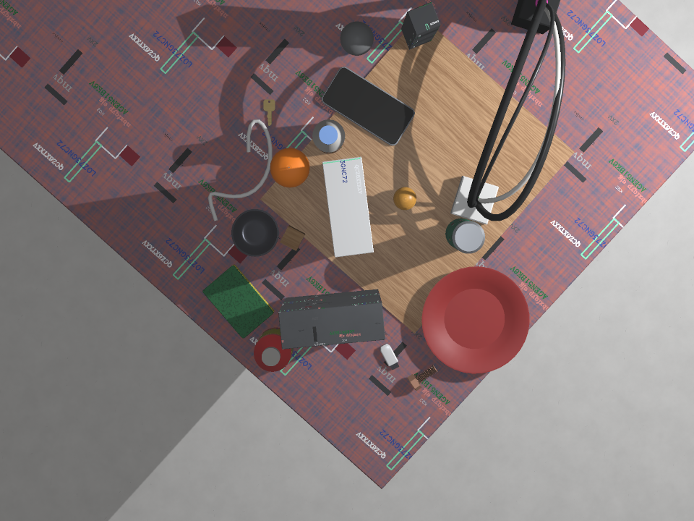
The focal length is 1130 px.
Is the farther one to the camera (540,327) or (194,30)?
(540,327)

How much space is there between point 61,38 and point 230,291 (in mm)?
520

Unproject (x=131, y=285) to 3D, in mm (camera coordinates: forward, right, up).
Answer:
(2851, -544, -63)

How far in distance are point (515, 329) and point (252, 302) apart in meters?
0.46

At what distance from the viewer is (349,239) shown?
5.691 ft

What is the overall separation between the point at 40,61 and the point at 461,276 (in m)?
0.81

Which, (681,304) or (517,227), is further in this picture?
(681,304)

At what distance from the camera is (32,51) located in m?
1.93

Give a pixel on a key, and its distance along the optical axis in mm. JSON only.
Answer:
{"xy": [269, 108], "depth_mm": 1932}

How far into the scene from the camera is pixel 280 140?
76.33 inches

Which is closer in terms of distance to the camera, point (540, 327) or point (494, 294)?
point (494, 294)

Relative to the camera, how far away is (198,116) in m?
1.94

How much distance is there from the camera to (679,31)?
2.81 m

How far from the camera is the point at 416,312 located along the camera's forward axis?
1.96 m

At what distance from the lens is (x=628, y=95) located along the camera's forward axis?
193.4 centimetres

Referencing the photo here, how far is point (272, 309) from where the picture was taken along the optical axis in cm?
194.4

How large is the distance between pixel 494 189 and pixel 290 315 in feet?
1.42

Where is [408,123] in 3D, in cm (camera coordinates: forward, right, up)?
(192.6, 10.6, 23.4)
